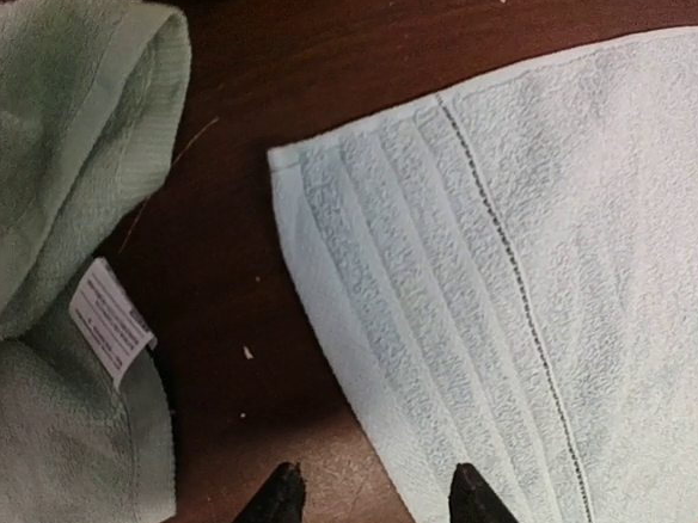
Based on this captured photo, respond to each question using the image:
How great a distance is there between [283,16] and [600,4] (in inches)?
6.19

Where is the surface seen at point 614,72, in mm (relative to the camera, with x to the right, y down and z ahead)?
(124, -91, 147)

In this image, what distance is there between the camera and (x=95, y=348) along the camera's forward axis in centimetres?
10.3

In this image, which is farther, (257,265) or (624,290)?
(624,290)

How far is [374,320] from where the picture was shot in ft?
0.428

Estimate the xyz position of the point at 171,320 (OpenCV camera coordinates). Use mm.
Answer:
(-58, 19, 121)

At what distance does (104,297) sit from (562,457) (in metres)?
0.183

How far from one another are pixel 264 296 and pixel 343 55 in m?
0.087

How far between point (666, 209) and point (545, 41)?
3.87 inches

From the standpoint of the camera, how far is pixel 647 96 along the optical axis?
15.0 centimetres

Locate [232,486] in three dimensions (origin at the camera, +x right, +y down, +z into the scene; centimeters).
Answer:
(-4.2, 7.9, 12.3)

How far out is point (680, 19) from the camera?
0.522 feet

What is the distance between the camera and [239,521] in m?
0.065

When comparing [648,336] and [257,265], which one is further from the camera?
[648,336]

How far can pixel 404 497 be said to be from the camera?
132mm

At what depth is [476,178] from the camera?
0.445 feet

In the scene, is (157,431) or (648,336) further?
(648,336)

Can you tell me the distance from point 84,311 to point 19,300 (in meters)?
0.027

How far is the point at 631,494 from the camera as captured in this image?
0.491ft

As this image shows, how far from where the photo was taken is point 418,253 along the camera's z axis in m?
0.133

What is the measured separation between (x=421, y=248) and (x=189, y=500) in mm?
123
